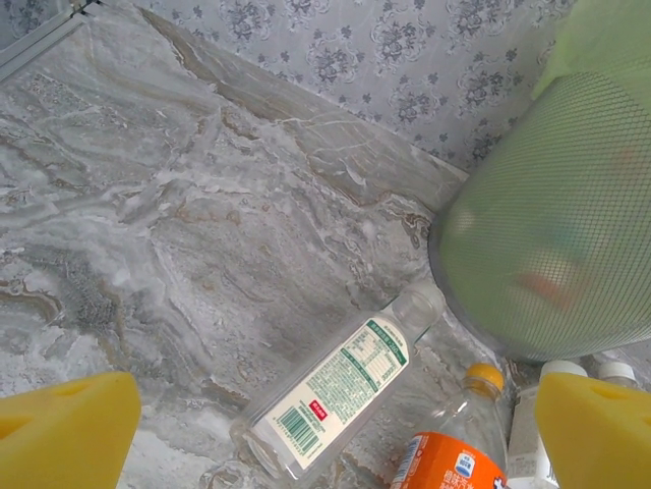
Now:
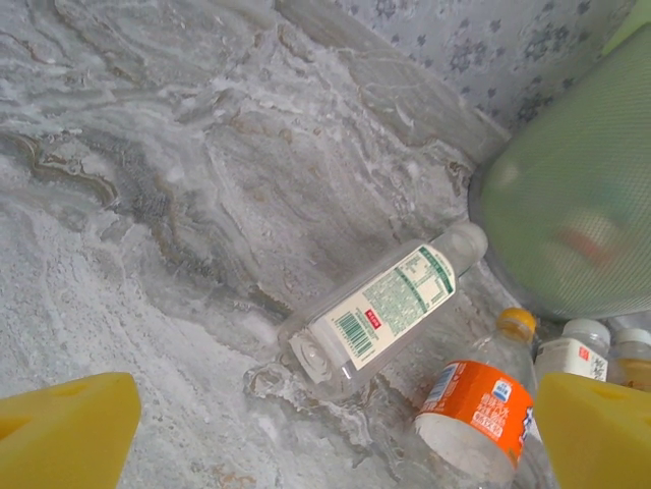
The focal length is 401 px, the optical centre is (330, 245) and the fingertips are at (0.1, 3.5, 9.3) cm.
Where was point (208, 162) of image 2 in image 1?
[154, 259]
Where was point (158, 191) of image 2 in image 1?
[103, 297]
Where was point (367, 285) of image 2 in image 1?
[312, 373]
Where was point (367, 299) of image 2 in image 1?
[312, 389]
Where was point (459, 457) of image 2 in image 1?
out of view
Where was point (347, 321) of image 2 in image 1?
[290, 418]
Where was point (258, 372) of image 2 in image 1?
[215, 473]
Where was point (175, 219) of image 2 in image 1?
[122, 323]
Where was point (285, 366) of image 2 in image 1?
[243, 461]
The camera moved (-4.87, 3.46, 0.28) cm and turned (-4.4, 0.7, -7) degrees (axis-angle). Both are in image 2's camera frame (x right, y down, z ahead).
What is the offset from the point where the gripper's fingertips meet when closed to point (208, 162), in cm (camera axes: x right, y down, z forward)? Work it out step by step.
Match in image 1: (154, 259)
Lens distortion: small
With the camera's turn undone = (154, 259) rotated by (4.4, -0.7, 7) degrees = (149, 206)
Disparity in x = 149 − 208 = -59 px
Pixels from centre = 149 − 330 = -181 px
Depth = (focal length × move right − pixels from centre × move ahead) / disparity = (401 × (-4.87) − (-181) × 0.28) / (-59) = (-1952.87 − (-50.68)) / (-59) = -1902.19 / (-59) = 32.2 cm
Right of the camera = (x − centre x) × depth / focal length = (208 − 330) × 32.2 / 401 = -9.8 cm
Down from the camera = (y − centre y) × depth / focal length = (162 − 245) × 32.2 / 401 = -6.7 cm
From the fingertips = (right, down, depth) − fingertips = (-9.8, -6.7, 32.2) − (0.1, 3.5, 9.3) = (-9.9, -10.2, 22.9) cm
Between the fingers? no
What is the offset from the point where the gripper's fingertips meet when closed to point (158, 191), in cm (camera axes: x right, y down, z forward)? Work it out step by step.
Match in image 1: (103, 297)
Lens distortion: small
With the camera's turn undone = (103, 297) rotated by (4.4, -0.7, 7) degrees = (95, 238)
Disparity in x = 95 − 158 = -63 px
Pixels from centre = 95 − 330 = -235 px
Depth = (focal length × move right − pixels from centre × move ahead) / disparity = (401 × (-4.87) − (-235) × 0.28) / (-63) = (-1952.87 − (-65.8)) / (-63) = -1887.07 / (-63) = 30.0 cm
Right of the camera = (x − centre x) × depth / focal length = (158 − 330) × 30.0 / 401 = -12.9 cm
Down from the camera = (y − centre y) × depth / focal length = (191 − 245) × 30.0 / 401 = -4.0 cm
From the fingertips = (right, down, depth) − fingertips = (-12.9, -4.0, 30.0) − (0.1, 3.5, 9.3) = (-13.0, -7.5, 20.7) cm
Between the fingers? no
